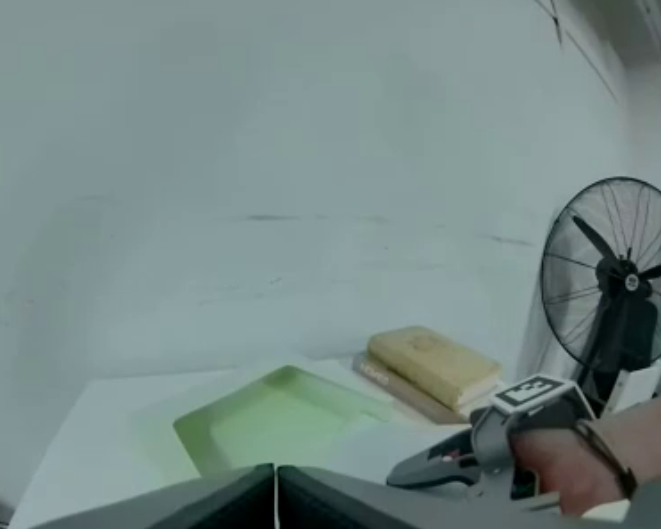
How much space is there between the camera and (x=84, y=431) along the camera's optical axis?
0.260m

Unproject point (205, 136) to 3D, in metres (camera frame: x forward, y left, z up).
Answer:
(0.476, 0.225, 0.257)

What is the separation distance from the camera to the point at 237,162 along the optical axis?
0.509 m

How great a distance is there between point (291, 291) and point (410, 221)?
1.158 ft

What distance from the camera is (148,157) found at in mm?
435

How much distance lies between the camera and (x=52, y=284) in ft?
1.194

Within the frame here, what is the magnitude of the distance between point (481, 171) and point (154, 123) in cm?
84.8

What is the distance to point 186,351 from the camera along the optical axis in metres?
0.500

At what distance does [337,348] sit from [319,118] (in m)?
0.532

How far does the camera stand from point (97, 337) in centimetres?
41.1

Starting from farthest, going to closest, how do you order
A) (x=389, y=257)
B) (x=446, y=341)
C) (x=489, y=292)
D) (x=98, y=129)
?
(x=489, y=292), (x=389, y=257), (x=446, y=341), (x=98, y=129)

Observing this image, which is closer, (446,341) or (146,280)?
(146,280)

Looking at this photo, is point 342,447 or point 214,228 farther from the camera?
point 214,228

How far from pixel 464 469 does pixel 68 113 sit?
0.788 m

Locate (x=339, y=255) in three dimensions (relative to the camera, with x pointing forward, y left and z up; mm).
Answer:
(631, -21, 21)

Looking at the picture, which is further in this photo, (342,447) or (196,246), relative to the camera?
(196,246)

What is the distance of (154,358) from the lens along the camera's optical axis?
1.536ft

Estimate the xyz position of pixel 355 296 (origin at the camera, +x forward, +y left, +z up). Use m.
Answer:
(0.665, -0.062, -0.077)

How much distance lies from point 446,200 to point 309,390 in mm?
613

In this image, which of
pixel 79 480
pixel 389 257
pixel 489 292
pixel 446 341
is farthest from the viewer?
pixel 489 292

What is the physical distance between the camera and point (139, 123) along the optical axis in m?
0.419

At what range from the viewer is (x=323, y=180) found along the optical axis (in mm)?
590

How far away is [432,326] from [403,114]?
0.580 meters
